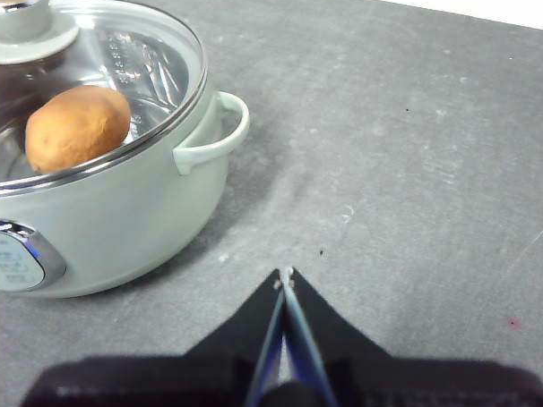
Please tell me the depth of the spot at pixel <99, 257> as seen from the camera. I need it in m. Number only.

0.283

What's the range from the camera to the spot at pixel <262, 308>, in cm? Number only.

10.0

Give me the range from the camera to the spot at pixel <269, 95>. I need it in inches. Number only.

20.0

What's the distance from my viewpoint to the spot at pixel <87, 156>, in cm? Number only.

32.5

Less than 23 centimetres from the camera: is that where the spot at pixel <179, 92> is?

No

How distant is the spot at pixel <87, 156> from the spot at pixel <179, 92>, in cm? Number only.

9.5

